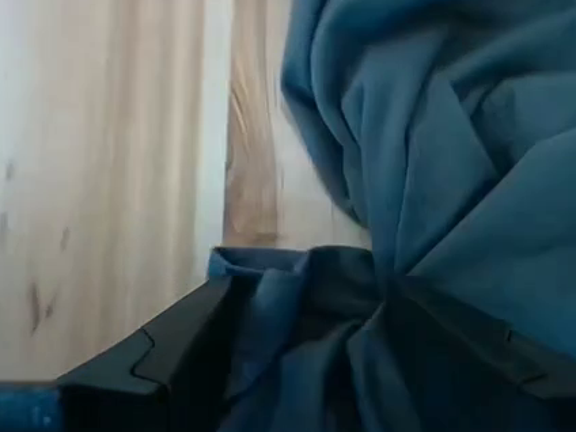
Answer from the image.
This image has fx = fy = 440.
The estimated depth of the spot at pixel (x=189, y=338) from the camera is 6.9 centimetres.
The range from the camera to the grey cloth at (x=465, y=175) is 11.2 centimetres.
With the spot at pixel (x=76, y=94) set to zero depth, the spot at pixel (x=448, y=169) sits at -3.0 centimetres.
